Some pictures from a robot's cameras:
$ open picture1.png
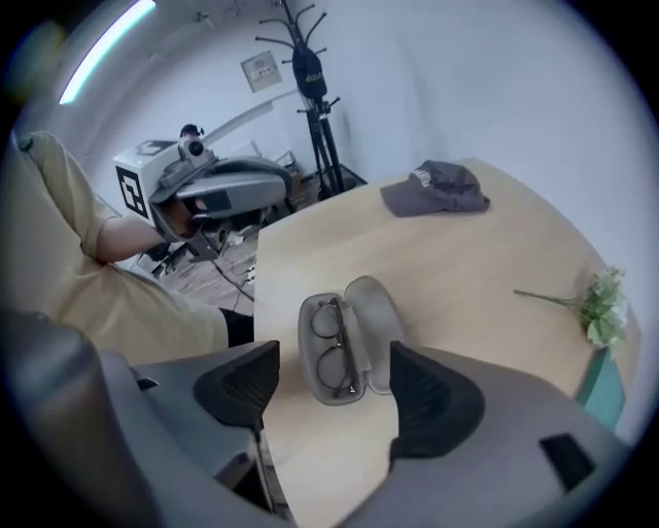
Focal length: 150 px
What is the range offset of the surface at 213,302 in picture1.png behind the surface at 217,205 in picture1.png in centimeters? 138.4
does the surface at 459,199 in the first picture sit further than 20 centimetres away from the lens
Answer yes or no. Yes.
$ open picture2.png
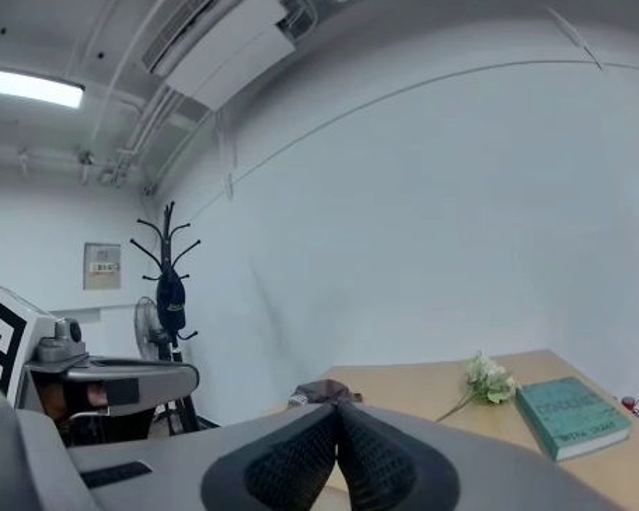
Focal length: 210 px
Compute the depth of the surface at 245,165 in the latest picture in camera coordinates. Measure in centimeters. 183.5
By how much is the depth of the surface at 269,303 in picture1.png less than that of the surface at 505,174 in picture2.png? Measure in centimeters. 47.9
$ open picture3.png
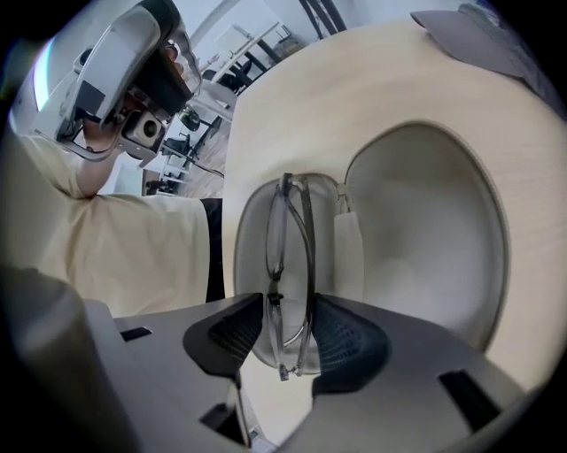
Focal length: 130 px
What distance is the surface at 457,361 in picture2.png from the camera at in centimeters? 75.8
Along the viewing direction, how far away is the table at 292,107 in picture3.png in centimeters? 15.9
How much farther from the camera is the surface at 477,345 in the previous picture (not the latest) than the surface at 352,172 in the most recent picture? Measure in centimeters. 65.4
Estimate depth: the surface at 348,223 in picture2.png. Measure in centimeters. 121.9
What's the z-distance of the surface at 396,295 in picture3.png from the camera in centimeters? 7.7
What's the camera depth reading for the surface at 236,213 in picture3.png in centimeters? 20.5
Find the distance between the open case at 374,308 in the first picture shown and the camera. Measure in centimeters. 23.3
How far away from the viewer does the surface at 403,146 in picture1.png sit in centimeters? 107.4
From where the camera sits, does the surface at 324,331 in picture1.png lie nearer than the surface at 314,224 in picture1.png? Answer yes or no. Yes.
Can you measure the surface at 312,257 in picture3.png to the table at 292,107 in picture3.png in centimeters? 20.9
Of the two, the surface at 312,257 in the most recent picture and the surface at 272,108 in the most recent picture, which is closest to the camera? surface at 312,257 in the most recent picture
